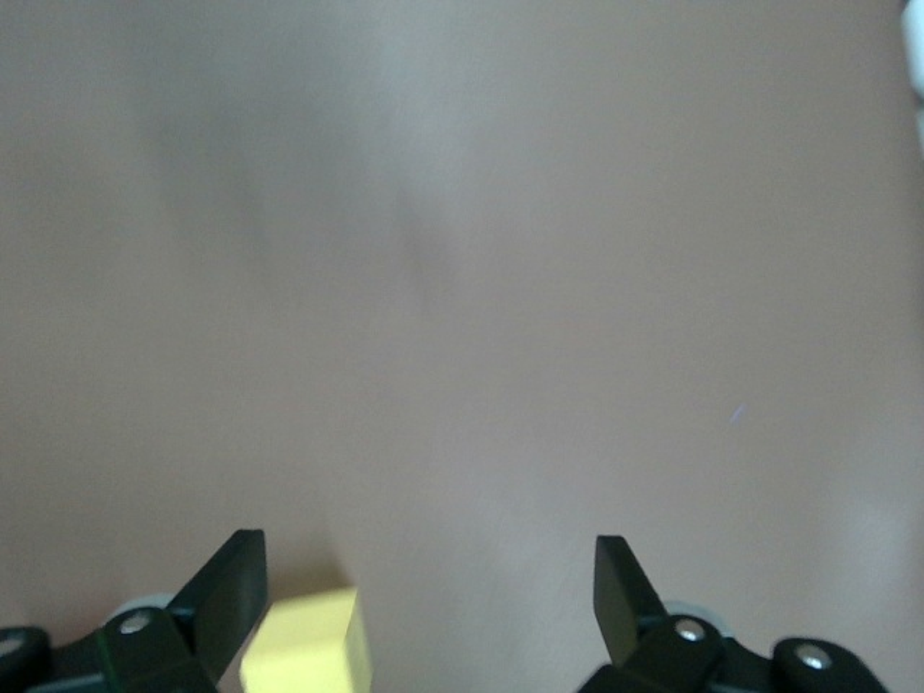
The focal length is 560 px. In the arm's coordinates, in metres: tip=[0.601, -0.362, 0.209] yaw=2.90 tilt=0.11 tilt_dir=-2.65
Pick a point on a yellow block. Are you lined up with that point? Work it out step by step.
Yellow block: at (309, 648)
Where the gripper would land: (425, 441)
Gap right in the image ~ -0.066 m
Gap up in the image ~ -0.103 m
Image right, in the arm's axes = (cos(yaw), sin(yaw)) = (cos(2.90), sin(2.90)) = (-0.971, 0.239)
Image up, in the arm's axes = (-sin(yaw), cos(yaw)) = (-0.239, -0.971)
Move = gap right * image right + gap up * image up = -0.066 * (-0.971, 0.239) + (-0.103) * (-0.239, -0.971) = (0.089, 0.084) m
Goal = tip + move = (0.601, -0.362) + (0.089, 0.084) = (0.690, -0.278) m
Length of the move = sqrt(0.089**2 + 0.084**2) = 0.122 m
Lined up (within 0.02 m)? 0.122 >= 0.02, so no
